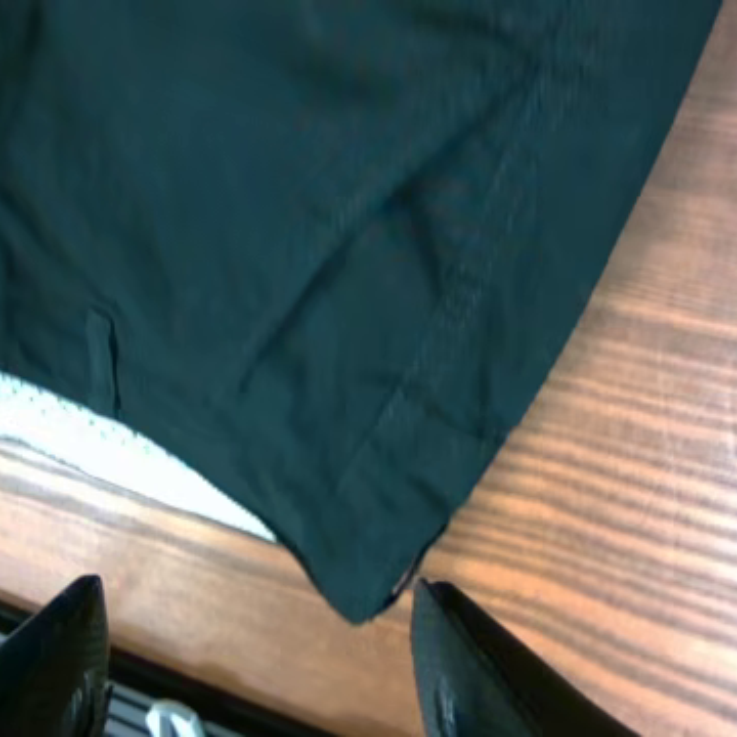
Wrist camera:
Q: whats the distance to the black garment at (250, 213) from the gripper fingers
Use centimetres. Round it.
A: approx. 13 cm
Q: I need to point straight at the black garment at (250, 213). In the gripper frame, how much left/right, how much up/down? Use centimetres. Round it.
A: 1 cm left, then 3 cm up
